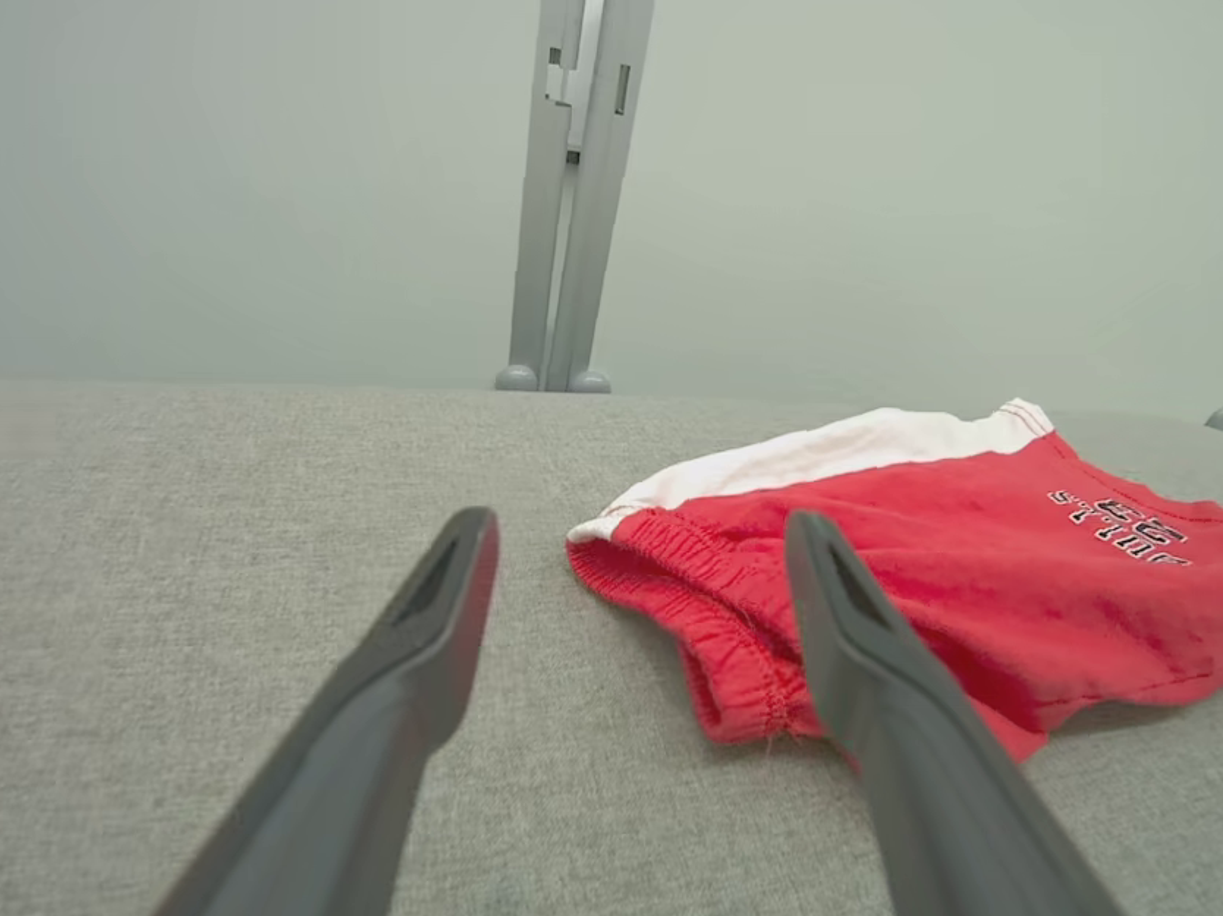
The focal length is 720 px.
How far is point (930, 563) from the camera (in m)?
0.228
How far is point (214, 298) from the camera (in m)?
0.577
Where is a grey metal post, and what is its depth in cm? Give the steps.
Location: (590, 197)
Endpoints: (524, 184), (619, 195)
Apparent size = sqrt((619 - 524)^2 + (195 - 184)^2) = 96 px
Physical size ≈ 7.9 cm
Distance = focal length * physical size / apparent size = 720 * 7.9 / 96 = 59.2 cm
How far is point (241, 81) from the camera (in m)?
0.496
